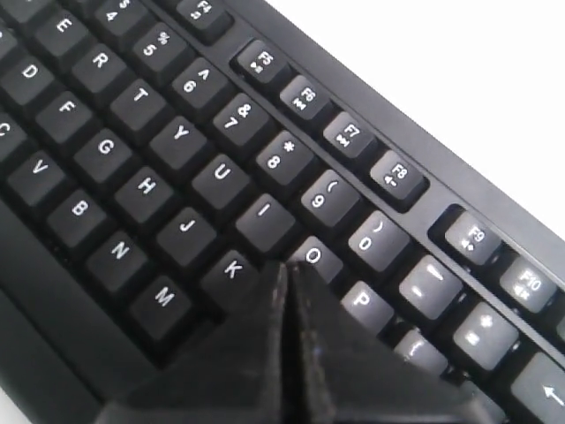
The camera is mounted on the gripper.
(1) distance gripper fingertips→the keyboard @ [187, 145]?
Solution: ~0.061 m
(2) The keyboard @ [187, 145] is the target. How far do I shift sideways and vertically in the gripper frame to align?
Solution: 0.031 m left; 0.040 m up
